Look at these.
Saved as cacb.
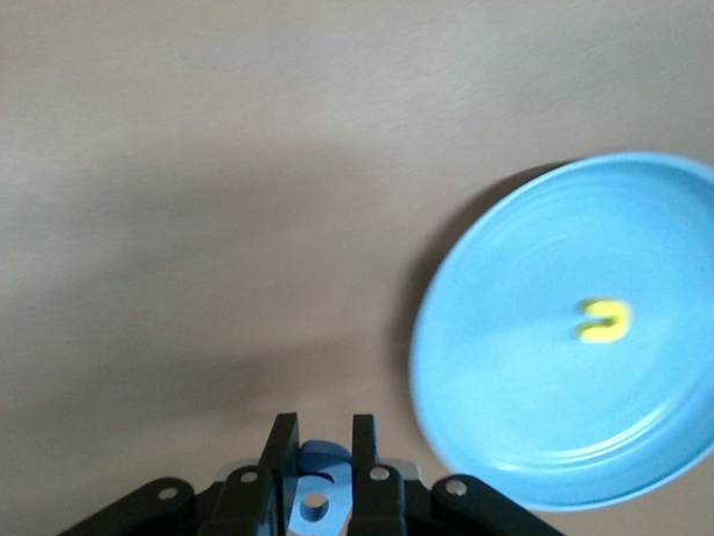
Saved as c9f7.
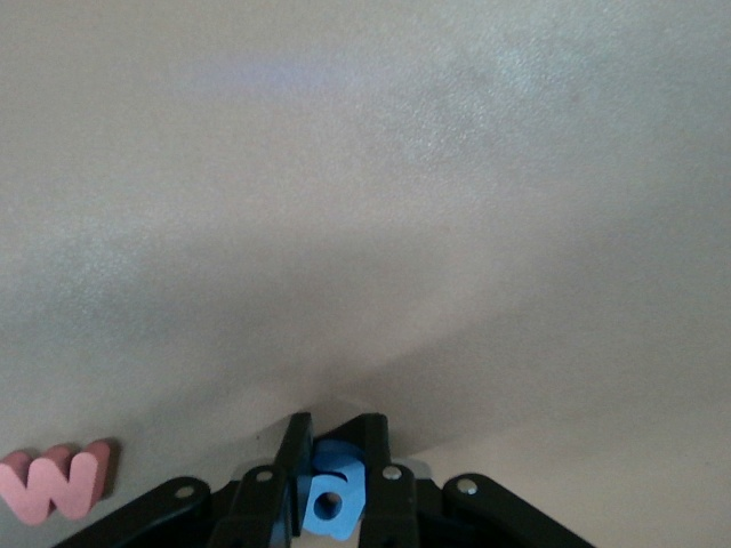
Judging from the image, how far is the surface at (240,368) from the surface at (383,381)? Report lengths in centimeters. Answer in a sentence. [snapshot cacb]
A string stretched from the surface at (240,368) to the surface at (383,381) would measure 7.8 cm.
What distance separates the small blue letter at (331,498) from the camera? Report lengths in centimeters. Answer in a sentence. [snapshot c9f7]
Measured from the camera, the small blue letter at (331,498) is 14.9 cm away.
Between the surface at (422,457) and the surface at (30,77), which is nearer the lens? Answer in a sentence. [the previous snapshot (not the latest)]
When the surface at (30,77) and the surface at (422,457) are compared by distance to the camera, the closer is the surface at (30,77).
